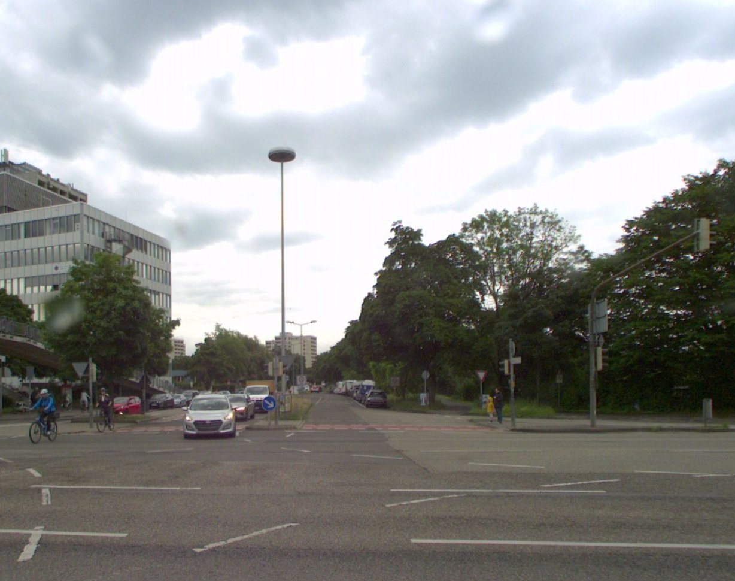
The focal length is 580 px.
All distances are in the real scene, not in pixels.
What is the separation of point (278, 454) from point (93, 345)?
18878 mm

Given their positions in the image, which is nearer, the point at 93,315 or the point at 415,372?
the point at 93,315

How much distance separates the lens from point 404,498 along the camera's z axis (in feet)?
24.3

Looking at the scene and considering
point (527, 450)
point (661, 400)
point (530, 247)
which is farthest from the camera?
point (530, 247)

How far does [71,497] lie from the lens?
23.0ft

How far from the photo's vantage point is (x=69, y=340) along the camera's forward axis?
27.5 m

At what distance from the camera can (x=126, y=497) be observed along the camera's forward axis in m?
7.10

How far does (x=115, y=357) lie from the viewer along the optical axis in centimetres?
2836

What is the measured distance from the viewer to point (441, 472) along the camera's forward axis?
984 centimetres

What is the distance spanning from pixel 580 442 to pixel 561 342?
24.9 meters

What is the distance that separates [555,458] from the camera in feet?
39.9

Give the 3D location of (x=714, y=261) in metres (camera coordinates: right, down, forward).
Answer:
(17.36, -1.16, 34.11)

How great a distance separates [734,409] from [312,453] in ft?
102

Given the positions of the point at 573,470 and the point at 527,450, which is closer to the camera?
the point at 573,470

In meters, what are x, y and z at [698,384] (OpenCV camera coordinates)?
(18.55, 5.61, 36.78)

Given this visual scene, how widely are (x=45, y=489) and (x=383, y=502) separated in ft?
16.5

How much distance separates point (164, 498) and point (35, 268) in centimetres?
7984

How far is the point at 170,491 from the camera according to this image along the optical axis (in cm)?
768

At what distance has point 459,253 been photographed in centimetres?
4666

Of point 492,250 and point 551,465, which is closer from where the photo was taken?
point 551,465

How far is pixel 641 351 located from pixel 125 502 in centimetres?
3275

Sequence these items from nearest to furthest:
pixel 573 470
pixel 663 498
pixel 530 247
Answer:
pixel 663 498
pixel 573 470
pixel 530 247

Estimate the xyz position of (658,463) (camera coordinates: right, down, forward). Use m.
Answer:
(5.15, 3.18, 11.27)
